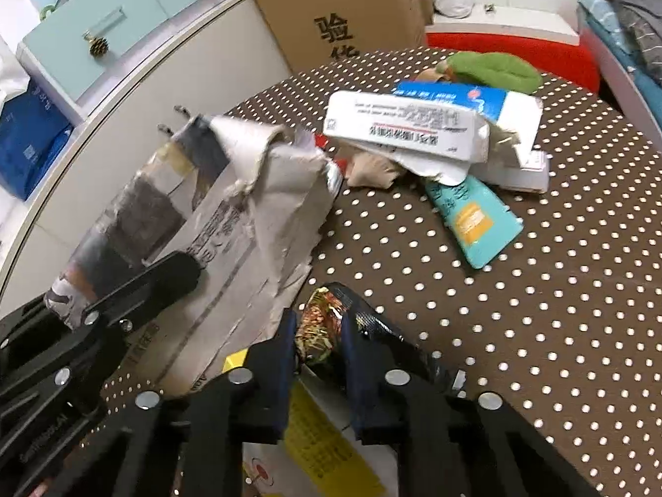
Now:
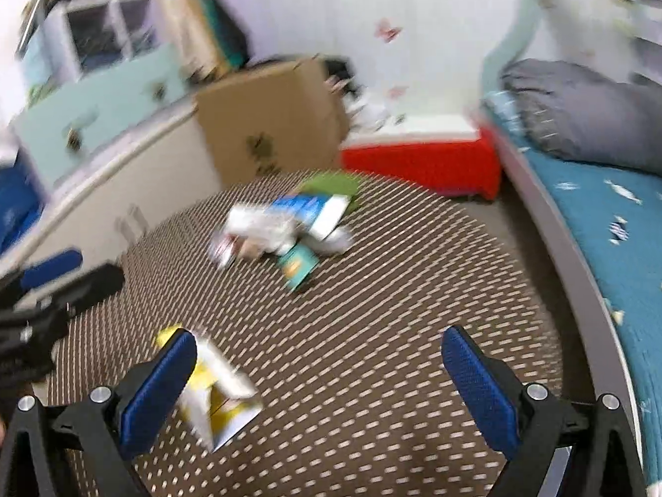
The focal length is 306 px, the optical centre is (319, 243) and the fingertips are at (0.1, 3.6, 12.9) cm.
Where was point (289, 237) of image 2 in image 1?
[470, 160]
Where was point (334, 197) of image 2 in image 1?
[513, 94]
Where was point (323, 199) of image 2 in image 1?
[498, 93]
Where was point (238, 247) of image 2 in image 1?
[344, 163]
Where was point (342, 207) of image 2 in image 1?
[537, 113]
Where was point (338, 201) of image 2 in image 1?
[527, 102]
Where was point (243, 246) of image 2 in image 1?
[356, 163]
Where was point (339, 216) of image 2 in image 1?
[536, 128]
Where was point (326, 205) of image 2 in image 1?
[506, 105]
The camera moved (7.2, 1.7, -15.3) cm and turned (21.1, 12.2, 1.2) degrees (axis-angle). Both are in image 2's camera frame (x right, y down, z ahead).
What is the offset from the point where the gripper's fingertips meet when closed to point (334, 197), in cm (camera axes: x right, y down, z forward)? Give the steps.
In image 1: (513, 94)
Lens distortion: too large to triangulate
Depth by eye ≈ 36.2 cm
Right of the camera = (x − centre x) × depth / focal length = (334 − 319) × 36.2 / 306 = 1.8 cm
Down from the camera = (y − centre y) × depth / focal length = (197 − 243) × 36.2 / 306 = -5.4 cm
From the fingertips = (right, down, depth) − fingertips = (1.8, -5.4, 36.2) − (0.1, 3.6, 12.9) = (1.7, -9.0, 23.3) cm
Would closing now pinch that exact spot? no
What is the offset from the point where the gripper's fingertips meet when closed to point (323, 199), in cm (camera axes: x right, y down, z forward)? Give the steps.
In image 1: (498, 93)
Lens distortion: too large to triangulate
Depth by eye ≈ 35.3 cm
Right of the camera = (x − centre x) × depth / focal length = (323 − 319) × 35.3 / 306 = 0.5 cm
Down from the camera = (y − centre y) × depth / focal length = (199 − 243) × 35.3 / 306 = -5.1 cm
From the fingertips = (right, down, depth) − fingertips = (0.5, -5.1, 35.3) − (0.1, 3.6, 12.9) = (0.4, -8.7, 22.4) cm
Would closing now pinch that exact spot? no
